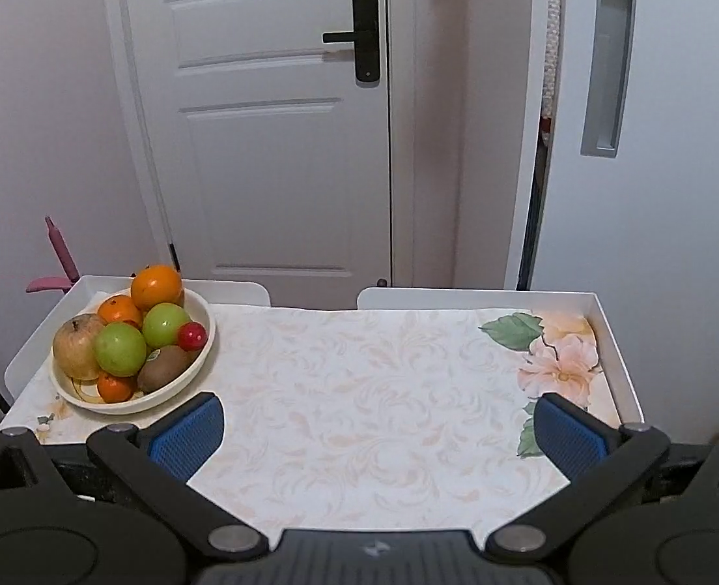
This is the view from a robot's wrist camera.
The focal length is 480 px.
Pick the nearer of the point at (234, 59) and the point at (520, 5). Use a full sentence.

Of the point at (234, 59) and the point at (520, 5), the camera is closer to the point at (520, 5).

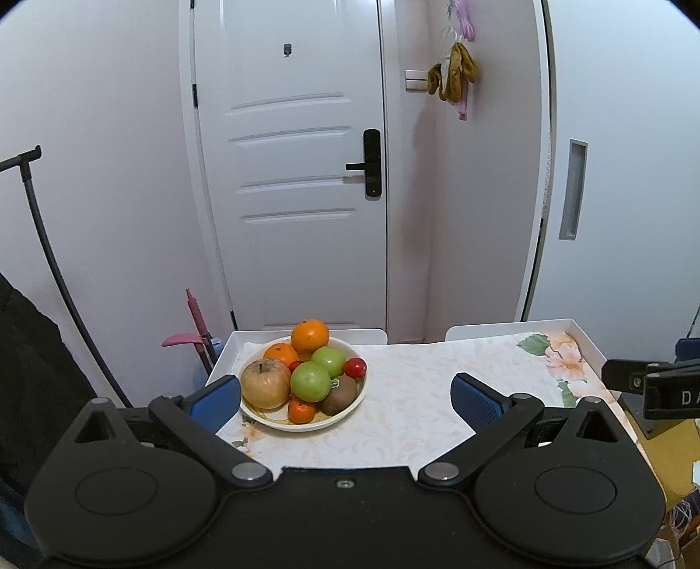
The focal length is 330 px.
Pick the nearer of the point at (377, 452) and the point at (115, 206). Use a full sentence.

Of the point at (377, 452) and the point at (115, 206), the camera is closer to the point at (377, 452).

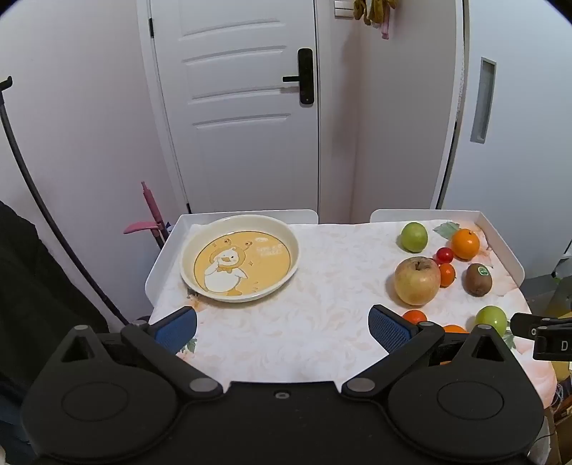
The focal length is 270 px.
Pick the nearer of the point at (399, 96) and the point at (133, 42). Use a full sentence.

Of the point at (399, 96) and the point at (133, 42), the camera is closer to the point at (399, 96).

